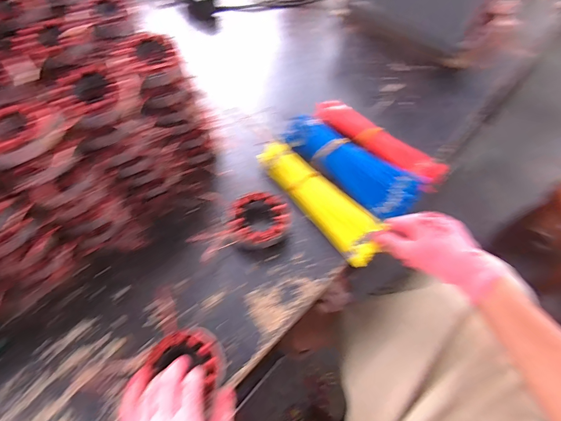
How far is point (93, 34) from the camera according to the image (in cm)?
45.5

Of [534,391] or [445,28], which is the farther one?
[445,28]

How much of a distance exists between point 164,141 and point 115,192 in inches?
3.94

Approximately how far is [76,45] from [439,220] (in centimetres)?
53.9

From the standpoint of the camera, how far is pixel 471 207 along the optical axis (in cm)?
128.7

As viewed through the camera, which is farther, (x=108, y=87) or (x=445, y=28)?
(x=445, y=28)

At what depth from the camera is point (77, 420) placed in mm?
357

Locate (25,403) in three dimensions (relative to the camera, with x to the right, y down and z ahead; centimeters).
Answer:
(-29.2, 22.1, 36.3)

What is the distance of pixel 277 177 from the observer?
21.07 inches

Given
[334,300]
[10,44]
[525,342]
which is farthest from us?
[334,300]

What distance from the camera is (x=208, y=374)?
0.356 meters

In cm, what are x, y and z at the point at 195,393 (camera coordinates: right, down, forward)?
(-8.4, 17.9, 31.8)

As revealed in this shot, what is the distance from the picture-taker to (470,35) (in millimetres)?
768

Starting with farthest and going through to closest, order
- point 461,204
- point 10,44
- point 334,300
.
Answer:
point 461,204 > point 334,300 > point 10,44

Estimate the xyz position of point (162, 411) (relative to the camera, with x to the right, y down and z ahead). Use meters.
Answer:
(-0.109, 0.186, 0.299)

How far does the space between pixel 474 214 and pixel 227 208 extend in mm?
1131

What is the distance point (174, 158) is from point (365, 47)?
1.868 ft

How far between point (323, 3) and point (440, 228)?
703mm

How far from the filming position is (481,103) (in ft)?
2.550

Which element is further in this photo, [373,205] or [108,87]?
[373,205]

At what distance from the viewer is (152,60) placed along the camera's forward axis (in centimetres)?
41.4

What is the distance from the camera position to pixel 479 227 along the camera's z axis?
1.245m

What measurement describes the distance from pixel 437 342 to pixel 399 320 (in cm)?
5.5
